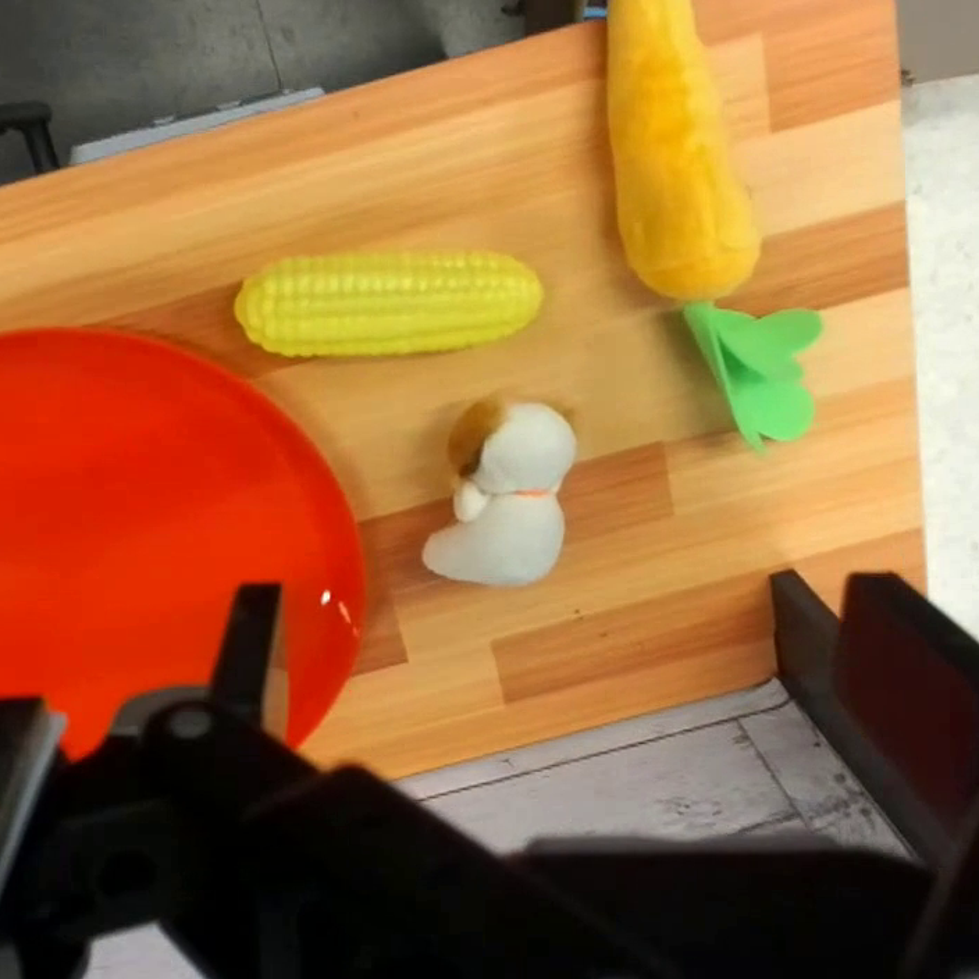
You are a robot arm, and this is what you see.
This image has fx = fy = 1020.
Question: Image question: is the yellow corn toy at pixel (390,305) up or down from the white small doll at pixel (512,534)?
Answer: up

Question: Given the yellow corn toy at pixel (390,305), is the yellow carrot-like toy at pixel (679,155) left or right of it in the image?
Answer: right

Question: If the robot picked up the red-orange plate at pixel (74,529) and carried it over to the yellow carrot-like toy at pixel (679,155), would it move up or down in the image?
Answer: up

Question: In the photo, does the red-orange plate at pixel (74,529) lie right or left of the yellow corn toy at pixel (390,305)?
Answer: left

Question: Based on the photo, is the yellow corn toy at pixel (390,305) narrow enough to grip with fingers that open to 20 mm? True or false?
Answer: false

Question: Compared with the white small doll at pixel (512,534), is the red-orange plate at pixel (74,529) further right or left in the photo?
Answer: left

